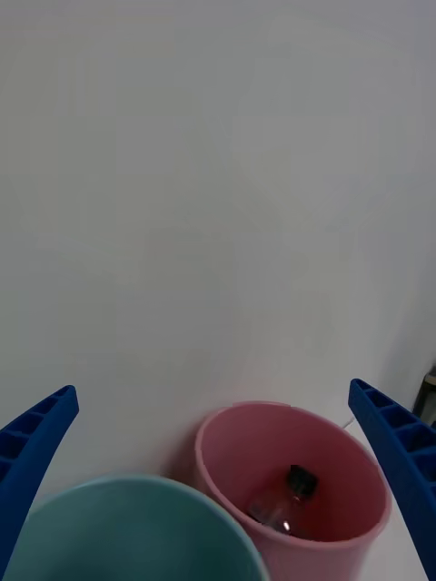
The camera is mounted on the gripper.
**Checking: how far is the spot at (373, 107) from my camera right now? A rough figure will do.**
400 millimeters

**Find the real distance, not the image one, between the spot at (104, 15) and the spot at (373, 107). A rough figure will do.**
328 millimeters

**Work out how far the spot at (360, 290) is from the camera's viewpoint. A rough figure will do.**
545 millimeters

**What's the camera-distance offset of the spot at (295, 26) beyond the spot at (104, 15)? A rough figure will do.**
98 millimeters

**How far away from the viewer does the spot at (290, 144) sit? A rough figure will do.**
319 millimeters

**Find the depth of the spot at (220, 541). A rough figure will do.**
244 millimeters

**Checking: how far is the spot at (305, 402) from my camera right now? A rough figure will do.**
527 millimeters

